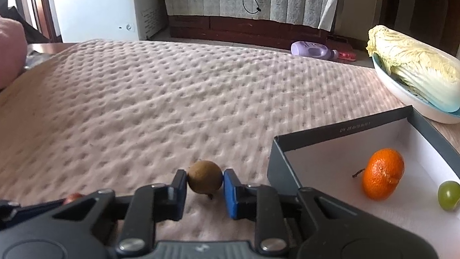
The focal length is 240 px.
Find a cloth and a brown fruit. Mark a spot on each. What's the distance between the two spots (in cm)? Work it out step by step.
Cloth: pixel (167, 97), depth ≈ 27.6 cm
Brown fruit: pixel (205, 181), depth ≈ 14.0 cm
Difference across the image ≈ 7.4 cm
Depth difference = 27.6 - 14.0 = 13.6 cm
Distance = √(difference across the image² + depth difference²) = √(7.4² + 13.6²) = 15.5 cm
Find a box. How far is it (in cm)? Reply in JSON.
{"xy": [343, 132], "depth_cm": 17.1}
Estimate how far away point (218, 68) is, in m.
0.330
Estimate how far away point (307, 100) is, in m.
0.269
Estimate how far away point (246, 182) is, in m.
0.181
